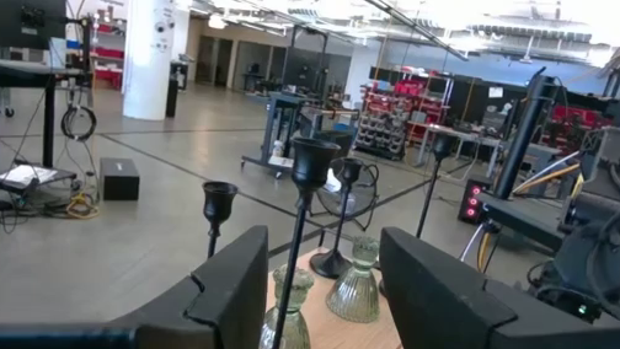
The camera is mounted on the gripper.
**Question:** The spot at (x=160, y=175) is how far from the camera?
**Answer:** 3119 mm

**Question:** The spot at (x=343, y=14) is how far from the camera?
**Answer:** 4592 mm

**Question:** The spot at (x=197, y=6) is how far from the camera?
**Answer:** 4621 mm

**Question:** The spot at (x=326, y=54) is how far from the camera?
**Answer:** 4637 mm

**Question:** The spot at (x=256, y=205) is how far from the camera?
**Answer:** 2870 mm

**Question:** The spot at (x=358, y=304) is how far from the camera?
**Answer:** 480 mm

